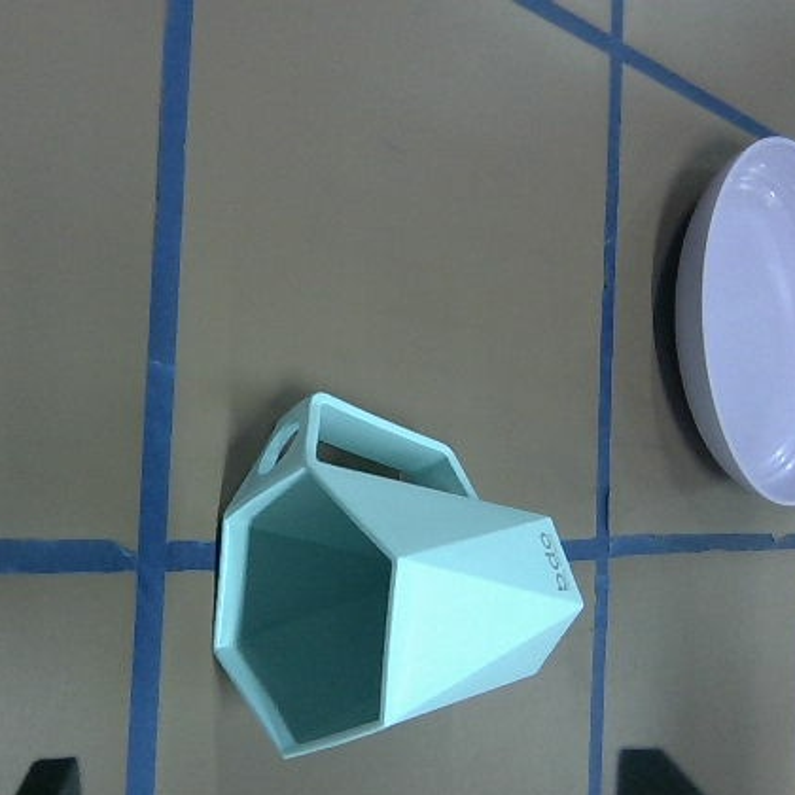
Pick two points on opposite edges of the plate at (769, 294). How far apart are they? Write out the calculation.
True size ≈ 19.4 cm
Opposite edges: (771, 139), (771, 500)
Apparent size = 500 - 139 = 361 px
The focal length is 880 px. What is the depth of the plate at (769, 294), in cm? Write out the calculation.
Distance = focal length * true size / apparent size = 880 * 19.4 / 361 = 47.3 cm
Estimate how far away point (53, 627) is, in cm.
25.2
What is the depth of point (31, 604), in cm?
24.8
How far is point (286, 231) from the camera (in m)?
0.303
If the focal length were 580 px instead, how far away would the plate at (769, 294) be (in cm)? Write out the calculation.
Distance = focal length * true size / apparent size = 580 * 19.4 / 361 = 31.2 cm
